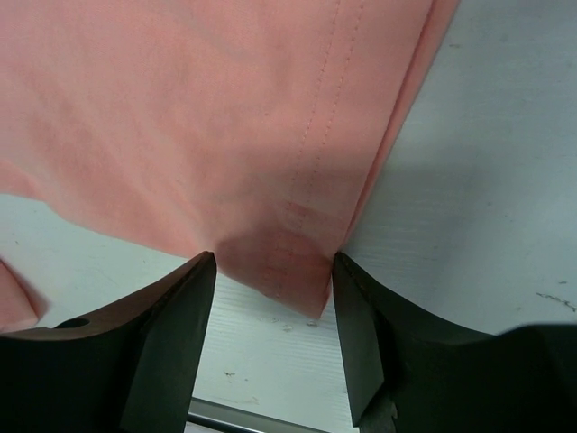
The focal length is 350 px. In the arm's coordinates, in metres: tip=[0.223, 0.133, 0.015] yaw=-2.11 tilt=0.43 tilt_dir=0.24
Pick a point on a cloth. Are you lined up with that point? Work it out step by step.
Cloth: at (183, 128)
Spot straight below the gripper: (278, 253)
Error right in the image ≈ -0.036 m
Error up in the image ≈ 0.053 m
Image right, in the arm's axes = (cos(yaw), sin(yaw)) = (cos(-2.11), sin(-2.11)) = (-0.513, -0.858)
Image up, in the arm's axes = (-sin(yaw), cos(yaw)) = (0.858, -0.513)
Move = error right × image right + error up × image up = -0.036 × (-0.513, -0.858) + 0.053 × (0.858, -0.513) = (0.064, 0.004) m
New position = tip + move = (0.223, 0.133) + (0.064, 0.004) = (0.287, 0.137) m
Distance to move = √(0.064² + 0.004²) = 0.064 m
Lined up (within 0.02 m)? 0.064 ≥ 0.02, so no
